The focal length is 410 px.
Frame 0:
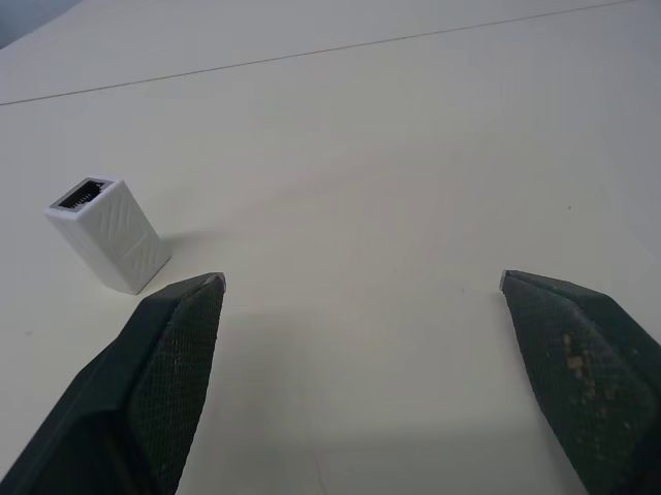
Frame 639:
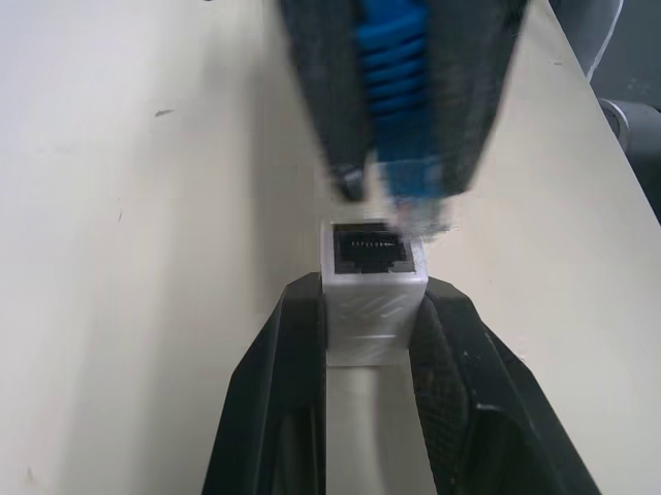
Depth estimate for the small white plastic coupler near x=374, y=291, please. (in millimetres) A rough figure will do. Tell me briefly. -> Roughly 80 mm.
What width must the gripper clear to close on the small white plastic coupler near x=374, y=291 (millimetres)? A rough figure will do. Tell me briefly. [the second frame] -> About 20 mm, judging by the image.
